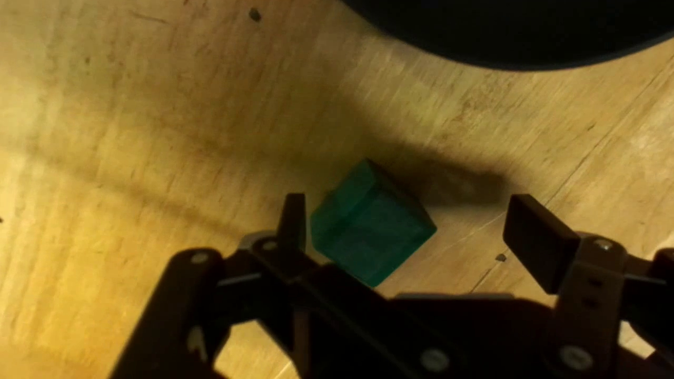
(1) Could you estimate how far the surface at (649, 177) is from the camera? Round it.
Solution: 7 inches
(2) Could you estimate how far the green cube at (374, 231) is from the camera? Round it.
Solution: 6 inches
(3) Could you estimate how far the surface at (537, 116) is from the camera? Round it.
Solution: 6 inches
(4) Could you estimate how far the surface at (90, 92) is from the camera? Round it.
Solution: 6 inches
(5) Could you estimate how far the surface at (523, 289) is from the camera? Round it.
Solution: 8 inches
